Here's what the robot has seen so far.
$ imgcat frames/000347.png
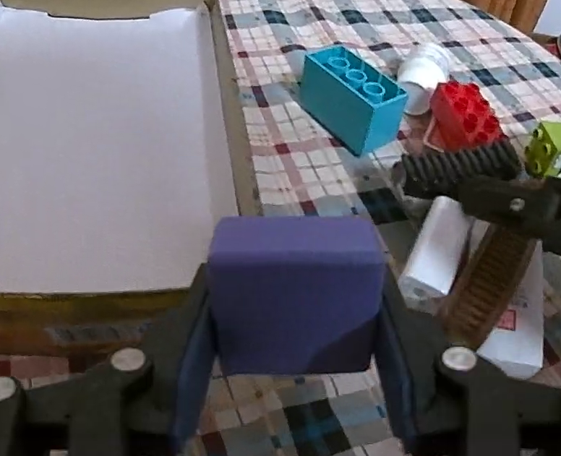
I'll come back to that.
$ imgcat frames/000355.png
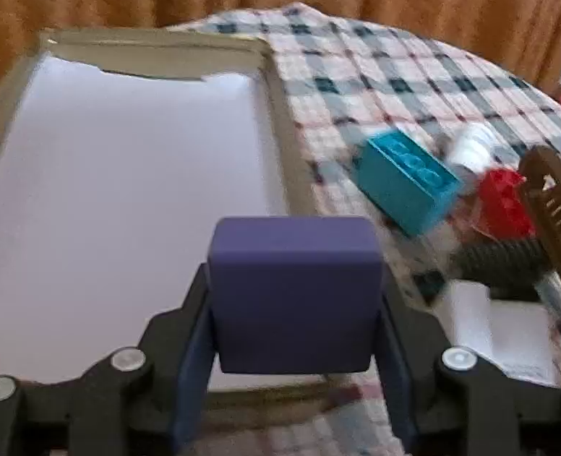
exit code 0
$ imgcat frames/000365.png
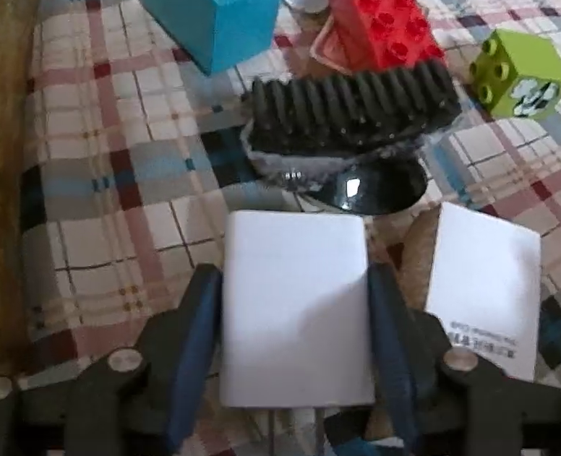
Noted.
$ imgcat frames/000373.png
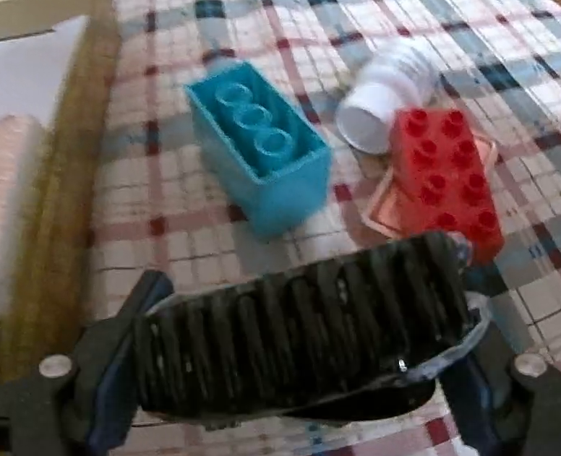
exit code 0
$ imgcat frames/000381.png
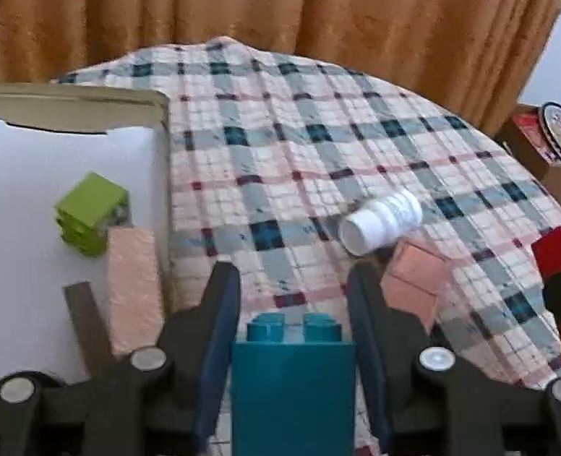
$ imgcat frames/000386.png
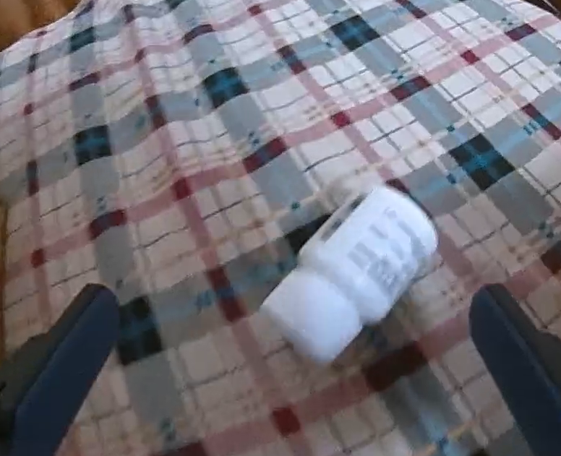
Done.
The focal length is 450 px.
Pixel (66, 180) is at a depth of 0.21 metres.
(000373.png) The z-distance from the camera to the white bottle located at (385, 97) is 0.18 metres.
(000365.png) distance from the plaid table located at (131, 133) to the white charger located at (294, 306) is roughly 0.09 metres
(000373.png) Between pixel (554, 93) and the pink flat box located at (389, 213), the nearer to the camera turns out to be the pink flat box located at (389, 213).
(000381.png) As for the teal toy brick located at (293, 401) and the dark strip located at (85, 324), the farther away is the dark strip.
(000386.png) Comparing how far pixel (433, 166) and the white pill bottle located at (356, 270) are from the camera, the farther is pixel (433, 166).
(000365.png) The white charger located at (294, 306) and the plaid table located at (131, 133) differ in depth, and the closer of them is the white charger.
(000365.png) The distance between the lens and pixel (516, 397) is 0.07 metres.
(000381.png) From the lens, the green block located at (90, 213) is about 0.25 metres away.
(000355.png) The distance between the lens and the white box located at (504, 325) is 0.21 metres.
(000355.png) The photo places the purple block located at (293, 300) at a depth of 0.10 metres.
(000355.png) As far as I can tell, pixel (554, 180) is 0.16 metres from the camera.
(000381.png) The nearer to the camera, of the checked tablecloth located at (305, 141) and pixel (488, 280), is pixel (488, 280).
